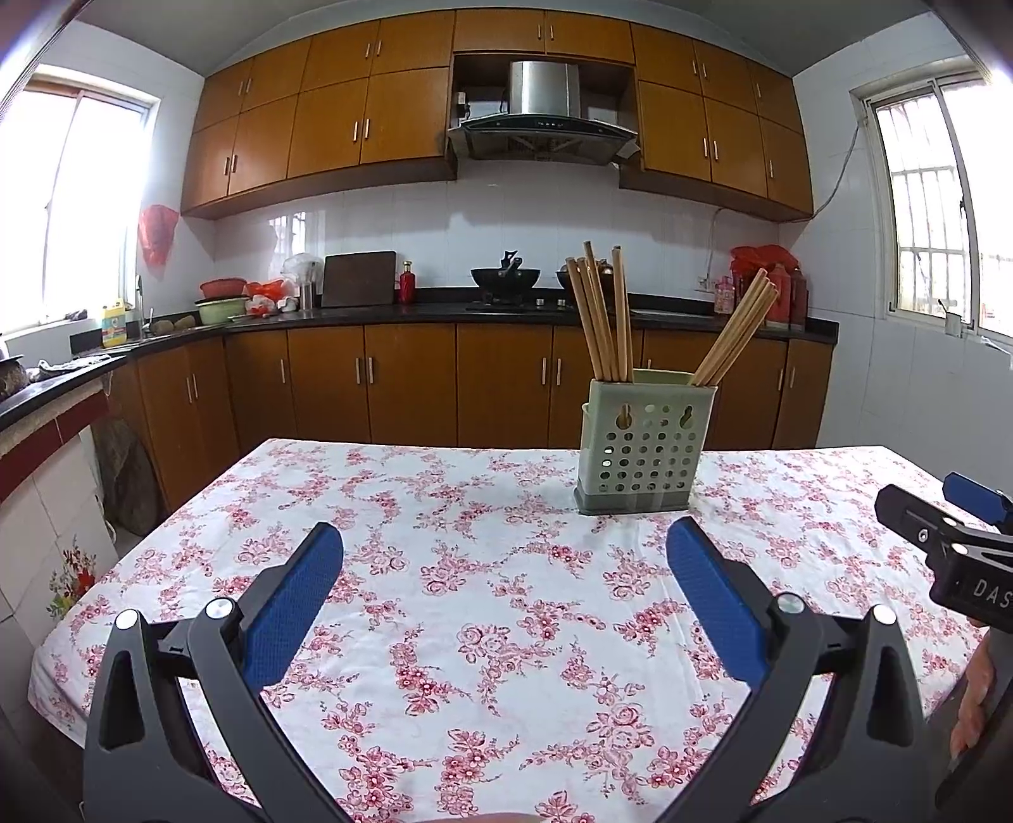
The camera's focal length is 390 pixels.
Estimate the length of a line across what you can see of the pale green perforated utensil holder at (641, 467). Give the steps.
Physical size ≈ 14.9 cm
Edges: (638, 512), (652, 369)
Size in pixels = √((652 − 638)² + (512 − 369)²) = 144 px
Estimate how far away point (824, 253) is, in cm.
142.6
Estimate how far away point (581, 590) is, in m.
0.27
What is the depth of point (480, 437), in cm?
157.1
